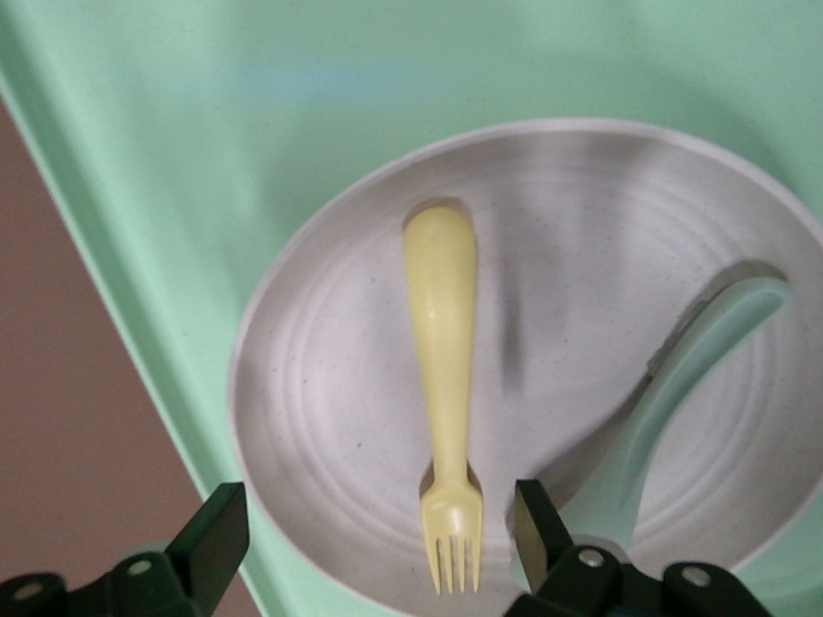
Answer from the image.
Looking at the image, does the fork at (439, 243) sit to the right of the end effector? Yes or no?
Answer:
yes
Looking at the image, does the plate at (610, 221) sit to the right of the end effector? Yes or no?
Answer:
yes
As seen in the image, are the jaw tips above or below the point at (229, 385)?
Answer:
below
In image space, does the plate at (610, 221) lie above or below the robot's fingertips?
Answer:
above
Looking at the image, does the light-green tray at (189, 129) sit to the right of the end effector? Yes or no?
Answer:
no
